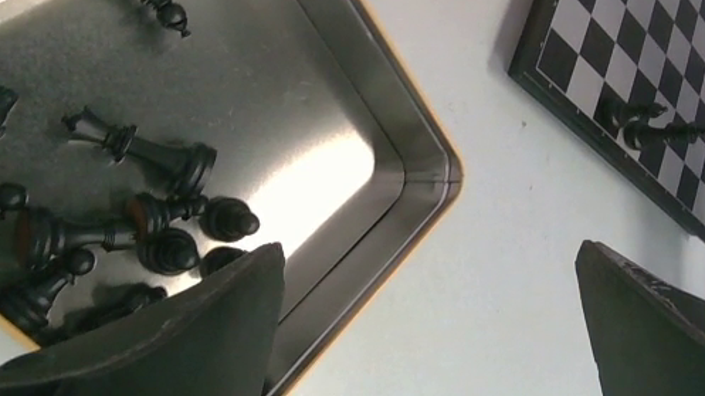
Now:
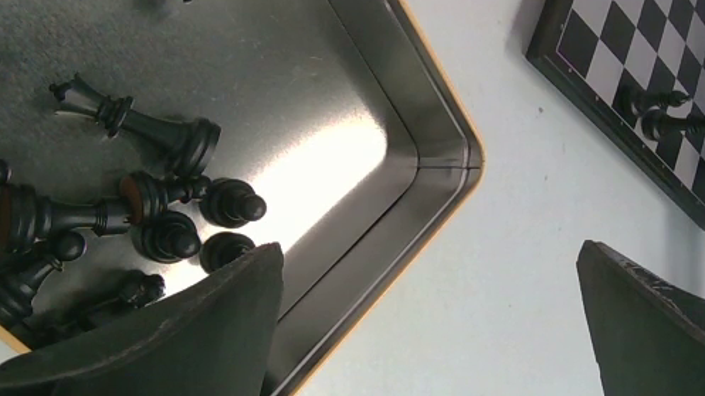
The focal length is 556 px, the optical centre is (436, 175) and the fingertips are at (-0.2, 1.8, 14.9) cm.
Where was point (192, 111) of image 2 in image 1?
[191, 136]
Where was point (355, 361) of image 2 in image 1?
[347, 364]
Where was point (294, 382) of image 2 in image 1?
[289, 380]
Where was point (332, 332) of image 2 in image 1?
[323, 336]
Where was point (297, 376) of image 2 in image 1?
[291, 376]
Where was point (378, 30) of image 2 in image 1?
[362, 56]
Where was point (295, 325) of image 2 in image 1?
[292, 329]
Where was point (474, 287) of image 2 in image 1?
[462, 293]
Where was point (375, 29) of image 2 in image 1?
[359, 54]
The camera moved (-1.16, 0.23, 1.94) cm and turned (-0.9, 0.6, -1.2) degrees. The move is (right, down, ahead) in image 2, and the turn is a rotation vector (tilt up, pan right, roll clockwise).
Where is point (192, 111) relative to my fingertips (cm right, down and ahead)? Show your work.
Same point in image 1: (191, 136)
Lens distortion: small, but the parallax is too slight for a reliable depth
Depth: about 23.1 cm
Right of the camera = (x - centre x) * depth / focal length = (192 - 436) * 23.1 / 556 = -10.1 cm
Down from the camera = (y - centre y) * depth / focal length = (111 - 175) * 23.1 / 556 = -2.7 cm
From the fingertips = (right, down, depth) - fingertips = (-10.1, -2.7, 23.1) - (-0.2, 1.8, 14.9) = (-9.9, -4.5, 8.2) cm
Is that point where the fingertips would close? no
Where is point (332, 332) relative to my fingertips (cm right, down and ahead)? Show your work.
Same point in image 1: (323, 336)
Lens distortion: small
With the camera's turn undone = (323, 336) rotated by (0.9, -0.6, 1.2) degrees = (314, 324)
Disparity in x = 314 - 332 = -18 px
Pixels from centre = 314 - 436 = -122 px
Depth = (focal length * move right - pixels from centre * move ahead) / disparity = (556 * (-1.16) - (-122) * 1.94) / (-18) = (-644.96 - (-236.68)) / (-18) = -408.28 / (-18) = 22.7 cm
Right of the camera = (x - centre x) * depth / focal length = (332 - 436) * 22.7 / 556 = -4.2 cm
Down from the camera = (y - centre y) * depth / focal length = (332 - 175) * 22.7 / 556 = 6.4 cm
From the fingertips = (right, down, depth) - fingertips = (-4.2, 6.4, 22.7) - (-0.2, 1.8, 14.9) = (-4.0, 4.6, 7.8) cm
Is that point where the fingertips would close? no
